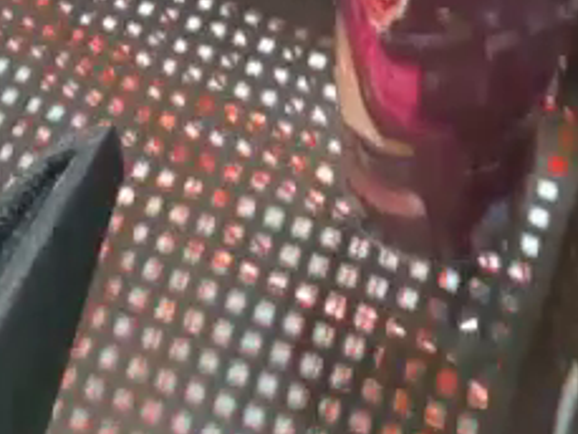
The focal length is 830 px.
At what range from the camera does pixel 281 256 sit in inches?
12.49

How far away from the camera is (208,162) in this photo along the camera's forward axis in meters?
0.337

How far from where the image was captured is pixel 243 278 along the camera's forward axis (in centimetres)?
31.7

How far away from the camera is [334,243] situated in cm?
31.4

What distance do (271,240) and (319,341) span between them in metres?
0.043

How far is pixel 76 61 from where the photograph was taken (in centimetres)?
36.0

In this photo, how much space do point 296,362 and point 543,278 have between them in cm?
9.5

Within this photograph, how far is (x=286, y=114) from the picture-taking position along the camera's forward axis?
33.4cm

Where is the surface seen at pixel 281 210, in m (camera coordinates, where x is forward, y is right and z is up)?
(0.322, -0.001, 0.003)

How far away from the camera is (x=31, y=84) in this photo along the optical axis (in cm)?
36.0

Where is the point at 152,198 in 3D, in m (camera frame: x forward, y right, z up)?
(0.333, -0.052, 0.008)

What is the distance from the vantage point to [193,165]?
0.335m

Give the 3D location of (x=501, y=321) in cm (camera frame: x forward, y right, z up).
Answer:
(29.0, 7.7, -3.7)

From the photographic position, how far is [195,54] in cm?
35.1
